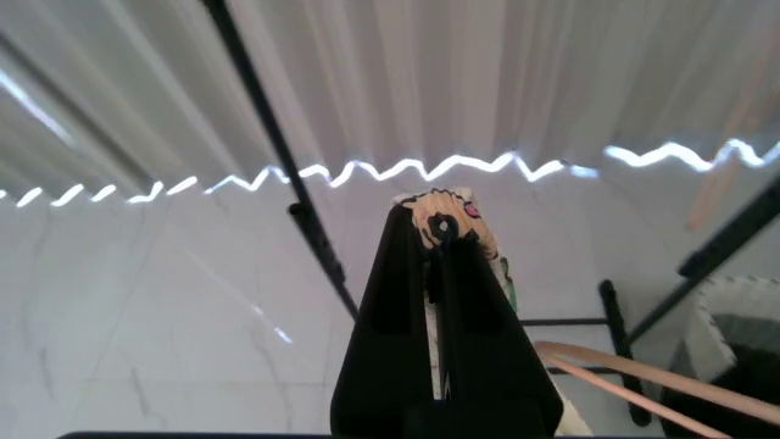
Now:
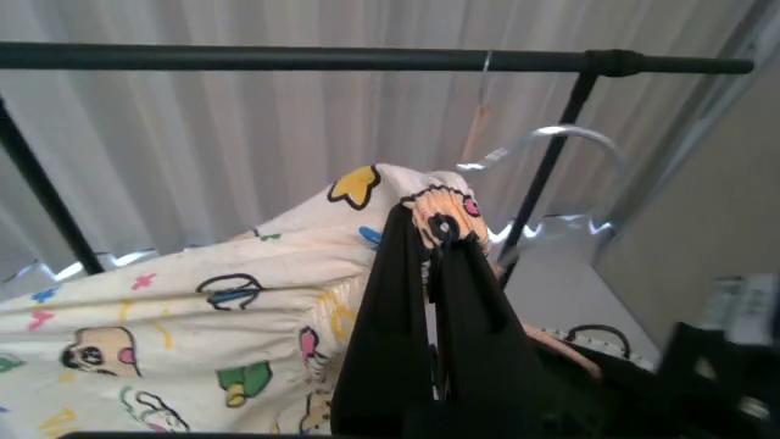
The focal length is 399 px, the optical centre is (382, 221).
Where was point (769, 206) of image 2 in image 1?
out of view
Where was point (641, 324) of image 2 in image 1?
out of view
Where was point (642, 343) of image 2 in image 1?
out of view
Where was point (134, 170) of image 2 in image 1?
[308, 81]
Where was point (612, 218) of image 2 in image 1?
out of view
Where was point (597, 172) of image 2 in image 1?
out of view
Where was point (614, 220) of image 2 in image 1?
out of view
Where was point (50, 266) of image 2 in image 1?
[241, 173]
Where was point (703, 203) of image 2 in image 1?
out of view
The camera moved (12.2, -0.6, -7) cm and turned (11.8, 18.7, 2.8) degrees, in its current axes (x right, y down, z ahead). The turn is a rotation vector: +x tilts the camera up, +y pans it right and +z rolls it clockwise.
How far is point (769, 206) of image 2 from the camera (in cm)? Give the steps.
Same point in image 1: out of view, so can't triangulate
Depth by eye ≈ 116.2 cm
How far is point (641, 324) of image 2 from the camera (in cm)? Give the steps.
Same point in image 1: out of view, so can't triangulate
Depth by eye ≈ 156.6 cm
